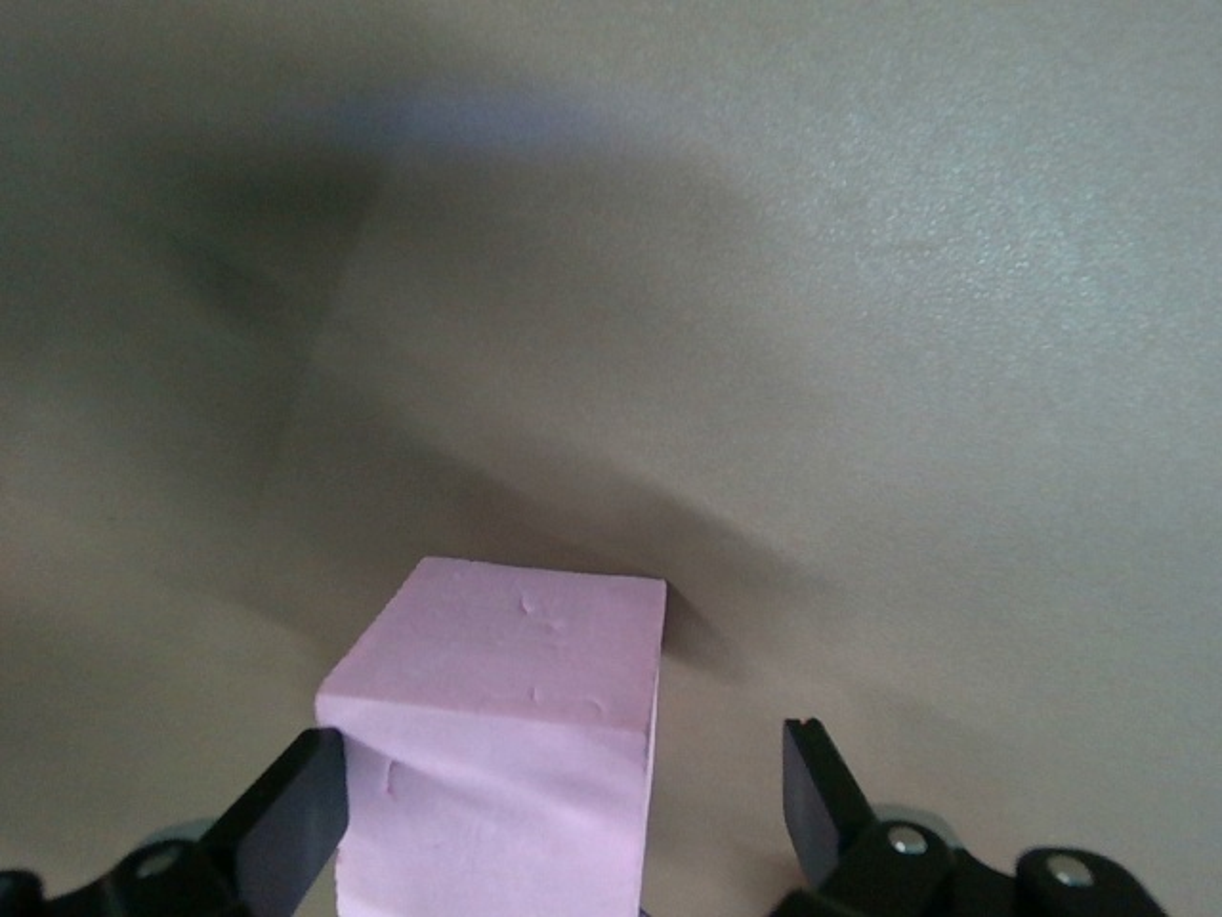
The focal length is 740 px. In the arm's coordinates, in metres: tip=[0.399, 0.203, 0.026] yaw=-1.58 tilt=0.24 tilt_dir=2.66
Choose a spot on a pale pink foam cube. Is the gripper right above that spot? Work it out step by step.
Pale pink foam cube: pixel (499, 747)
Where the gripper would land: (566, 730)
Error right in the picture ≈ -0.008 m
Error up in the picture ≈ 0.016 m (measured parallel to the ground, though from here the point appears below the landing spot)
Picture right, in the arm's axes = (cos(yaw), sin(yaw)) = (cos(-1.58), sin(-1.58)) = (-0.009, -1.000)
Picture up, in the arm's axes = (-sin(yaw), cos(yaw)) = (1.000, -0.009)
Move = error right × picture right + error up × picture up = -0.008 × (-0.009, -1.000) + 0.016 × (1.000, -0.009) = (0.016, 0.008) m
Goal = tip + move = (0.399, 0.203) + (0.016, 0.008) = (0.415, 0.211) m
Distance to move = √(0.016² + 0.008²) = 0.018 m
Lined up (within 0.02 m)? 0.018 < 0.02, so yes
